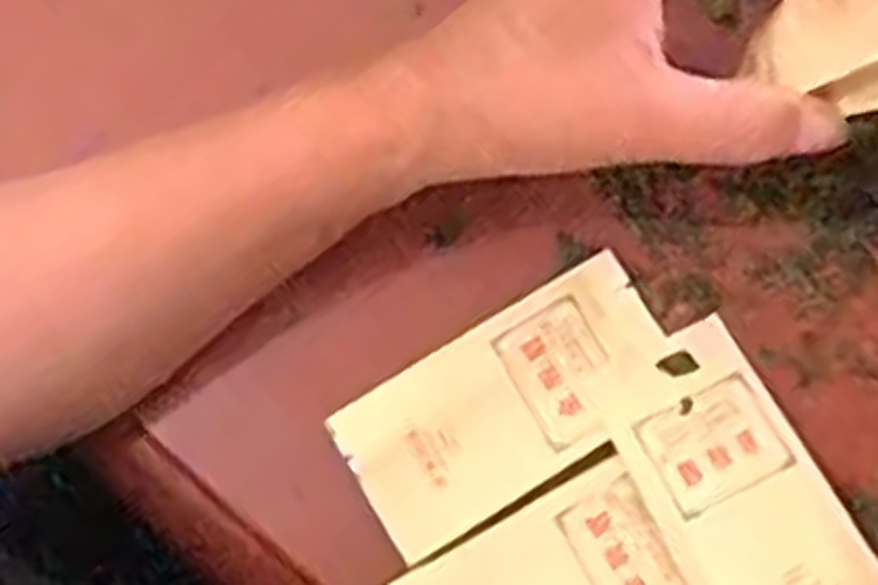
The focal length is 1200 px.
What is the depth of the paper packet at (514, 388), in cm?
38.0
